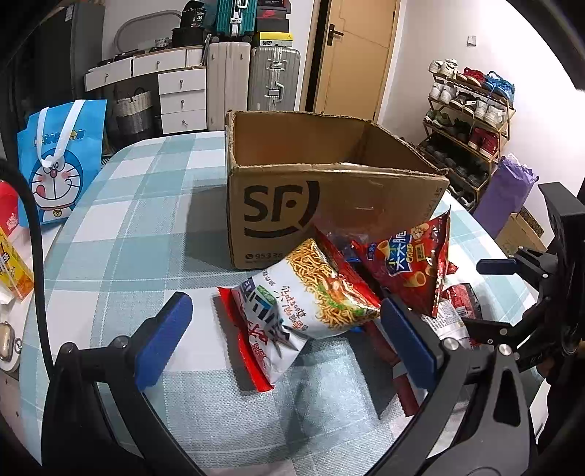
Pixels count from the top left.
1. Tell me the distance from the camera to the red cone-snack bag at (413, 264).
203 mm
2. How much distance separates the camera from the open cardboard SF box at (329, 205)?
233 mm
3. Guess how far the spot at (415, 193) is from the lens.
243 mm
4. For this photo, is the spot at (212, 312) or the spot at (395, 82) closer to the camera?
the spot at (212, 312)
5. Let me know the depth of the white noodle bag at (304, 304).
187 mm
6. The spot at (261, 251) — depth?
268 mm
